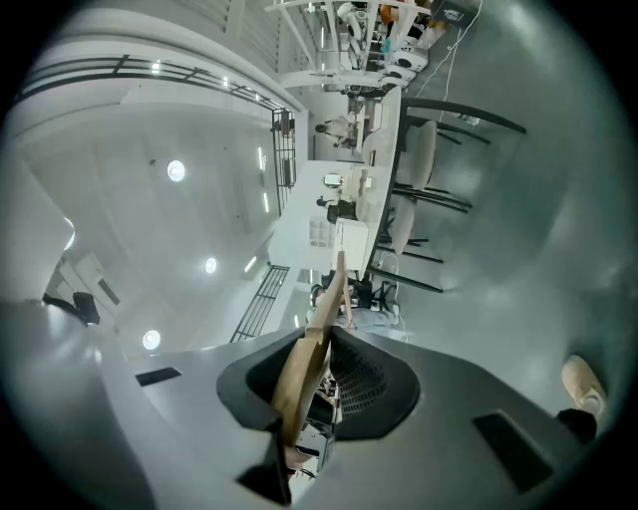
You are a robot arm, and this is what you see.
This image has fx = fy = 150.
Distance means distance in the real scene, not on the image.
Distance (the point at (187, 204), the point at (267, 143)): 18 feet.
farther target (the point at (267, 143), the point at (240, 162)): The point at (267, 143).
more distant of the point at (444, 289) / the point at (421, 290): The point at (421, 290).
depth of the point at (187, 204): 13 feet.
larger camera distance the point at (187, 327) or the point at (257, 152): The point at (257, 152).
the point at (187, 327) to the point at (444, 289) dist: 22 feet.
